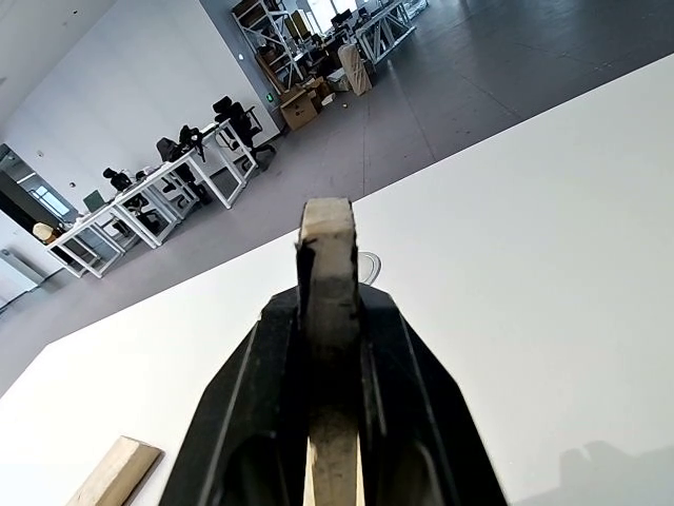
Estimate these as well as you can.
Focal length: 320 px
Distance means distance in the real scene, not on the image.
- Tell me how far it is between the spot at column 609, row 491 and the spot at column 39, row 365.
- 76.4 cm.
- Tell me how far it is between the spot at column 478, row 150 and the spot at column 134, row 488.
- 41.5 cm.
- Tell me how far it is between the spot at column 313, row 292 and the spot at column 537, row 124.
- 34.8 cm.
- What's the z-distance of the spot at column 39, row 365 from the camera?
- 55.7 cm.
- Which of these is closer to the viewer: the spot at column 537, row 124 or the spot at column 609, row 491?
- The spot at column 609, row 491.
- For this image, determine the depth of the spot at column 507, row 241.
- 22.7 cm.
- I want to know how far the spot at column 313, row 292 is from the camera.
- 6.8 cm.
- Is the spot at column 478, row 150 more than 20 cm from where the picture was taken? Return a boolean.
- True
